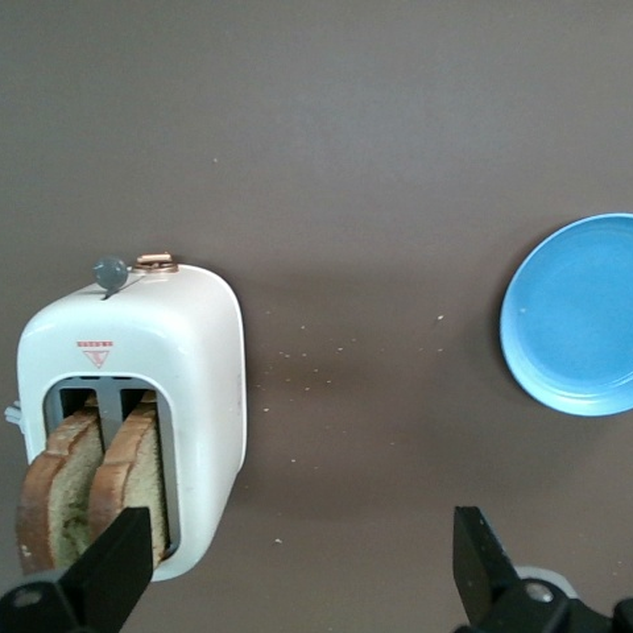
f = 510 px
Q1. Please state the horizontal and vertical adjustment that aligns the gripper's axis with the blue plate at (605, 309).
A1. Right 27.2 cm, up 4.5 cm

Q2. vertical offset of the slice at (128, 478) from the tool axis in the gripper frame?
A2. Down 4.5 cm

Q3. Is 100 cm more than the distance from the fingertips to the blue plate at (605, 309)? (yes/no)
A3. Yes

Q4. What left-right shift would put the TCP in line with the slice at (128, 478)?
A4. Left 11.6 cm

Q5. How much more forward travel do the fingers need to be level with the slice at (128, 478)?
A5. 14.0 cm

